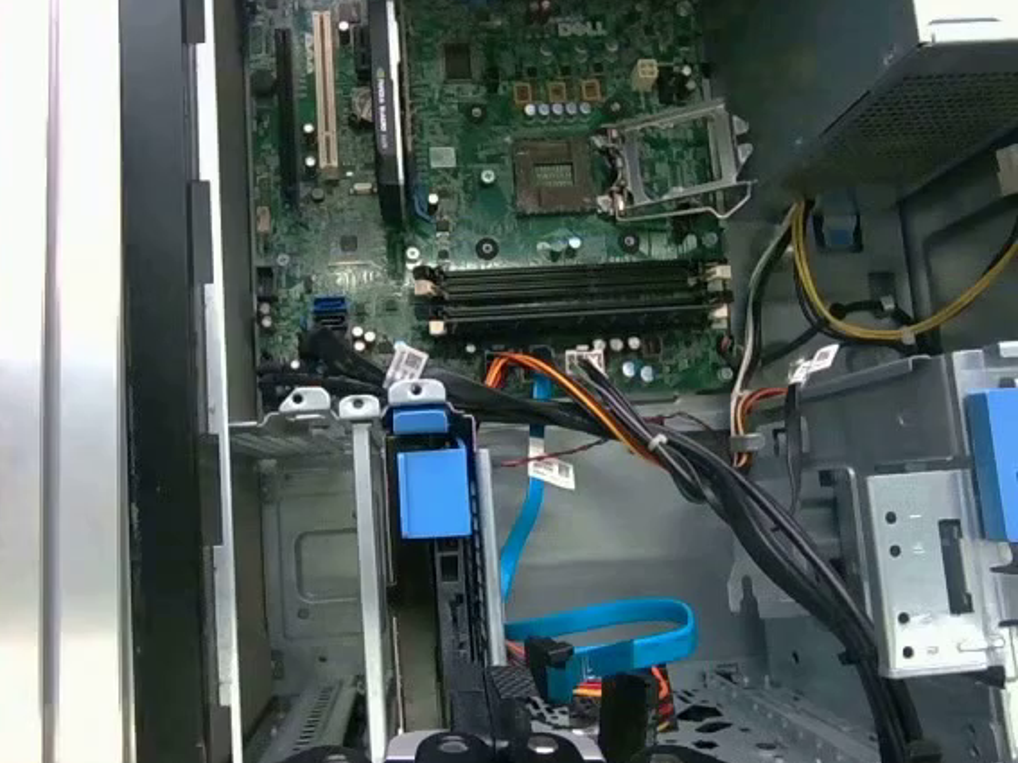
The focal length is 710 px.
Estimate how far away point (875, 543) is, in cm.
21.7
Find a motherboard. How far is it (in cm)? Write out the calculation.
Position in the image: (498, 166)
Edges: (254, 190), (747, 190)
Apparent size = 747 - 254 = 493 px
Physical size ~ 25.5 cm
Depth = focal length * physical size / apparent size = 710 * 25.5 / 493 = 36.7 cm
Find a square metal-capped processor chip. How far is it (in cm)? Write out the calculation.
Position in the image: (553, 166)
Edges: (516, 178), (591, 174)
Apparent size = sqrt((591 - 516)**2 + (178 - 174)**2) = 75 px
Physical size ~ 4.0 cm
Depth = focal length * physical size / apparent size = 710 * 4.0 / 75 = 37.9 cm
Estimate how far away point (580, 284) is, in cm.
36.8
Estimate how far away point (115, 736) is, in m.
0.365
